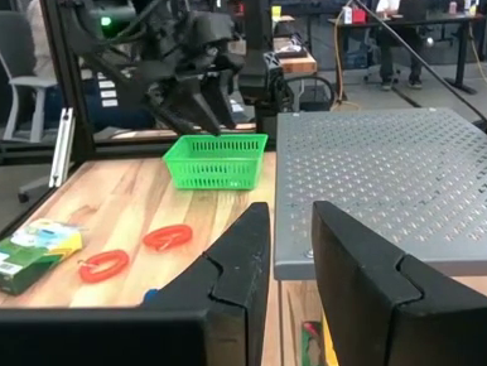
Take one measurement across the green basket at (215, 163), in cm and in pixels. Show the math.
Real span ≈ 14.9 cm
Opposite edges: (164, 161), (261, 161)
Span in pixels = 261 - 164 = 97 px
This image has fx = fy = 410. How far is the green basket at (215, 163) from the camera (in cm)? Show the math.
Depth = focal length * real span / span in pixels = 410 * 14.9 / 97 = 63.0 cm
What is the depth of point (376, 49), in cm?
448.1
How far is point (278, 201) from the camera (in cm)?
30.8
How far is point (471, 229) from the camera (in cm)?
25.8
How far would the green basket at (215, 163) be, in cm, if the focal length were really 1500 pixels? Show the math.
Depth = focal length * real span / span in pixels = 1500 * 14.9 / 97 = 230.4 cm
